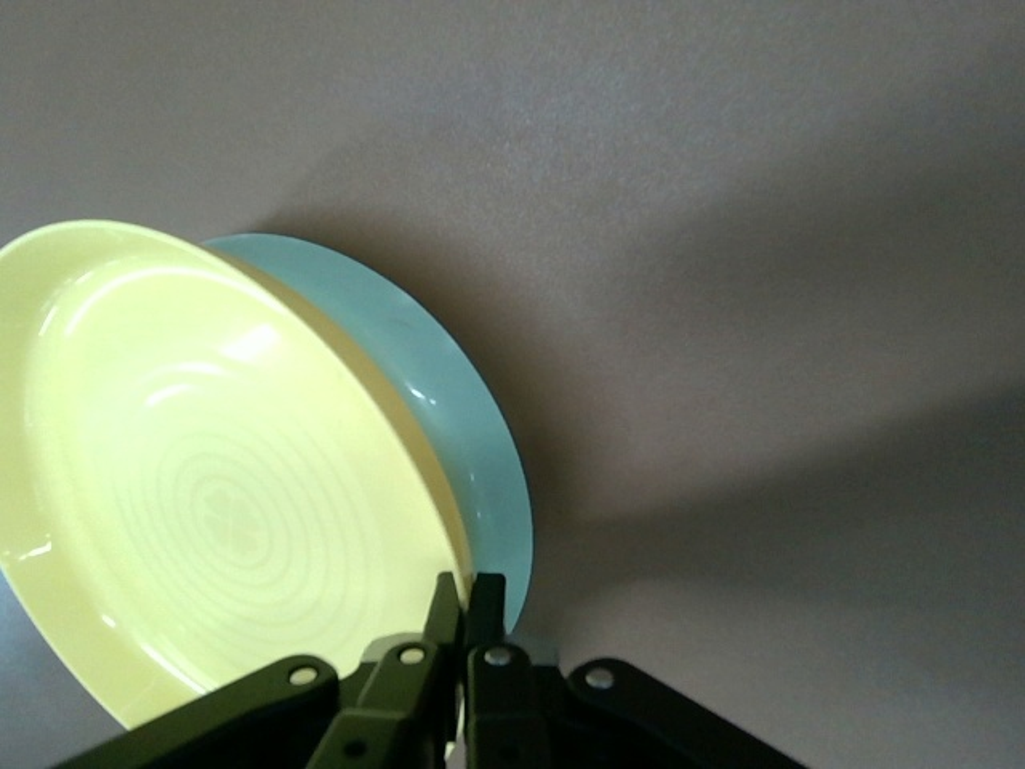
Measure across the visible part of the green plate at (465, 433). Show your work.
Real span ≈ 12.2 cm
Opposite edges: (286, 237), (534, 550)
Span in pixels = √((534 − 286)² + (550 − 237)²) = 399 px
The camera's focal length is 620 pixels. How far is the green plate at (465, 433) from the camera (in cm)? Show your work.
Depth = focal length × real span ÷ span in pixels = 620 × 12.2 ÷ 399 = 19.0 cm
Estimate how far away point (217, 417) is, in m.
0.184
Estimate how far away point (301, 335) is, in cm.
16.1
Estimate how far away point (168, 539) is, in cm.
20.9
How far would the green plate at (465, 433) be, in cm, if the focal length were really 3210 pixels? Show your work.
Depth = focal length × real span ÷ span in pixels = 3210 × 12.2 ÷ 399 = 98.2 cm
